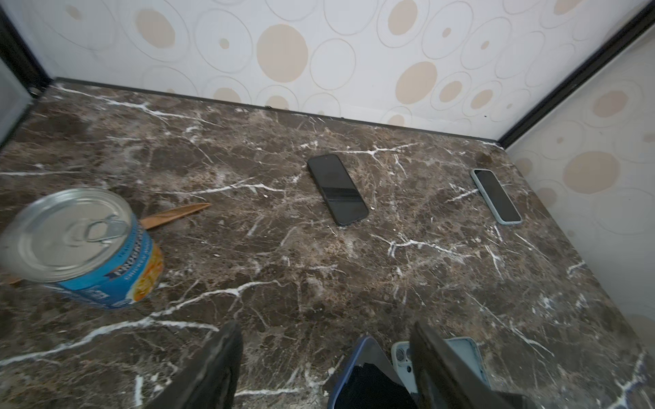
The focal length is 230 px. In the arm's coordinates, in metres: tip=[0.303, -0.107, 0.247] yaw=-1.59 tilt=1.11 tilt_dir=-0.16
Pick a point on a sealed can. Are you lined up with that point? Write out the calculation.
Sealed can: at (81, 244)
Where the gripper would land, going straight down: (268, 366)
Error right in the image ≈ -0.182 m
Error up in the image ≈ 0.080 m
Image right, in the arm's axes = (cos(yaw), sin(yaw)) = (cos(-1.59), sin(-1.59)) = (-0.019, -1.000)
Image up, in the arm's axes = (-sin(yaw), cos(yaw)) = (1.000, -0.019)
Move = error right * image right + error up * image up = -0.182 * (-0.019, -1.000) + 0.080 * (1.000, -0.019) = (0.083, 0.180) m
Target = tip + move = (0.303, -0.107) + (0.083, 0.180) = (0.386, 0.073) m
Length of the move = sqrt(0.083^2 + 0.180^2) = 0.198 m
Lined up (within 0.02 m)? 0.198 >= 0.02, so no
